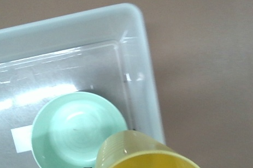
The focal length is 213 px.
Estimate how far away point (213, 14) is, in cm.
29.4
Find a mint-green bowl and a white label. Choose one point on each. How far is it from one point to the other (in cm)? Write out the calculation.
Mint-green bowl: at (72, 133), depth ~ 30.4 cm
White label: at (20, 140), depth ~ 30.3 cm
Gap in the image plane ~ 7.6 cm
Depth gap = 30.4 - 30.3 = 0.1 cm
Straight-line distance = sqrt(gap in the image plane**2 + depth gap**2) = sqrt(7.6**2 + 0.1**2) = 7.6 cm
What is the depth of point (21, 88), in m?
0.295
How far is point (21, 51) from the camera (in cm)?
26.4
